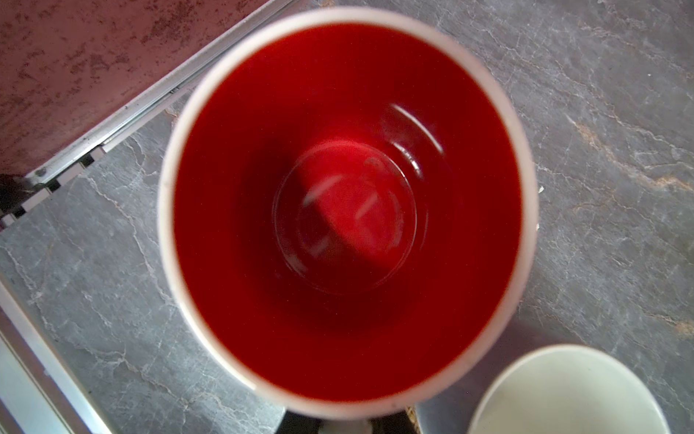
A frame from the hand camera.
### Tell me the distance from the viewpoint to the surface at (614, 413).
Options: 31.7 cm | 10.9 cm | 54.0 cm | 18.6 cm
10.9 cm

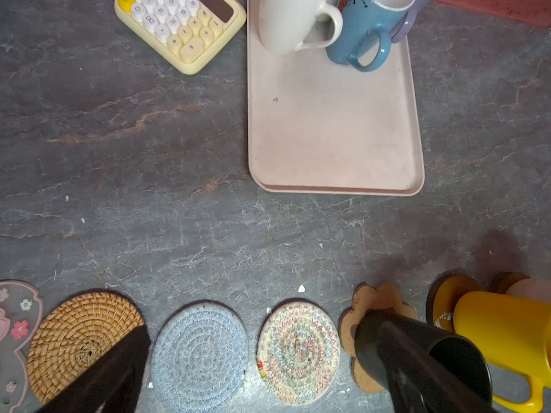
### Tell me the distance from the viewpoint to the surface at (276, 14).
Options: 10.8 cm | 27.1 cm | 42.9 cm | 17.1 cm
27.1 cm

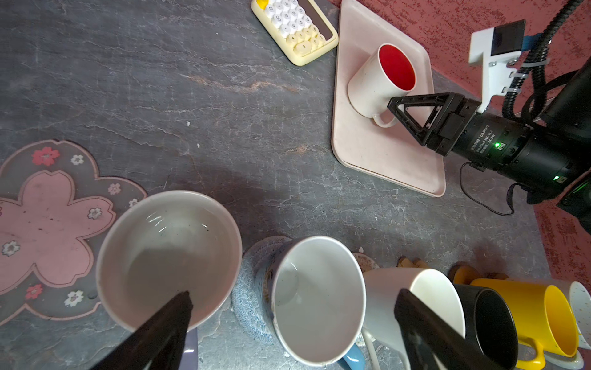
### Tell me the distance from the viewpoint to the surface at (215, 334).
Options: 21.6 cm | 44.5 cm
21.6 cm

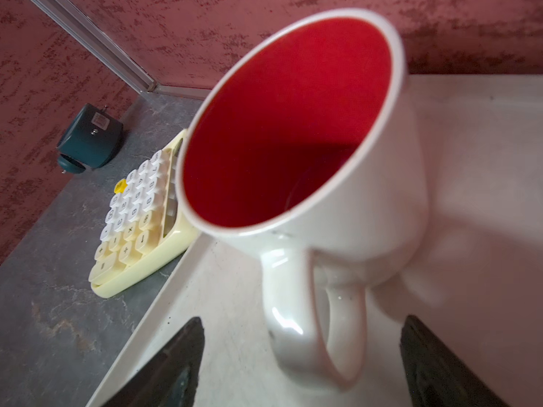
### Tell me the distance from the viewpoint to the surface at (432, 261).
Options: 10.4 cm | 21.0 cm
10.4 cm

